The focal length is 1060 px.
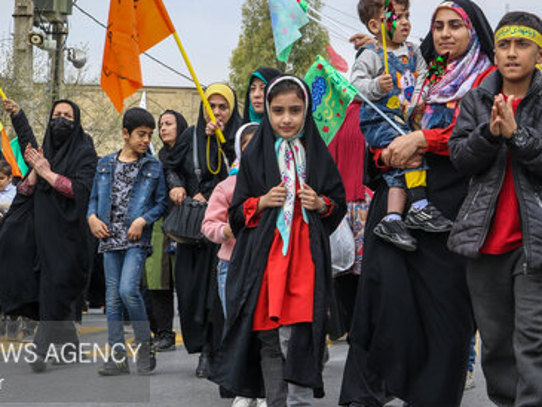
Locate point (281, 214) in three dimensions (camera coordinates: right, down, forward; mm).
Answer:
(52, 55, 5252)

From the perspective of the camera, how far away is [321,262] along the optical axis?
523 centimetres

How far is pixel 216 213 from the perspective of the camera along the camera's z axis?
643 centimetres

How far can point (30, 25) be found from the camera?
2430 centimetres

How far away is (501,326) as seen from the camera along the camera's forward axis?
4.83m

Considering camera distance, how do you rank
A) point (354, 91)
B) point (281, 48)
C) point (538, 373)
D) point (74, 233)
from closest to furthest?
point (538, 373)
point (354, 91)
point (281, 48)
point (74, 233)

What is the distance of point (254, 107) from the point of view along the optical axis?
7.25 m

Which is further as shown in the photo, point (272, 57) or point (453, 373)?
point (272, 57)

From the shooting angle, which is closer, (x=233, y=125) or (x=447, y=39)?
(x=447, y=39)

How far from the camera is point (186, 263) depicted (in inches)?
332

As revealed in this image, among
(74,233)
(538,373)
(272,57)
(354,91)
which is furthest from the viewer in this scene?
(272,57)

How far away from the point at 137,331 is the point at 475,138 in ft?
13.5

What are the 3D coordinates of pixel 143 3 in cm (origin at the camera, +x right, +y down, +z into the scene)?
(-112, -175, 924)

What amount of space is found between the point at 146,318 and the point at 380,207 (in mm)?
3208

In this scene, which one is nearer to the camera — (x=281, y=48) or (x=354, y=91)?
(x=354, y=91)

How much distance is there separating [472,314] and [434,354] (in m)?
0.30

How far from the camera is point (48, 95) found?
28.0m

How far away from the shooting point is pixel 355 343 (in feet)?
17.8

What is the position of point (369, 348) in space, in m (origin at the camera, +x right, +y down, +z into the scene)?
(0.49, 0.73, 5.34)

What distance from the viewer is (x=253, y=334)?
17.0 ft

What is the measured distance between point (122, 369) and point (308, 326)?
10.5 ft

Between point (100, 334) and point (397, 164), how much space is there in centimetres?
676

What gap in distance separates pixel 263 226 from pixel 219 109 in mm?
3392
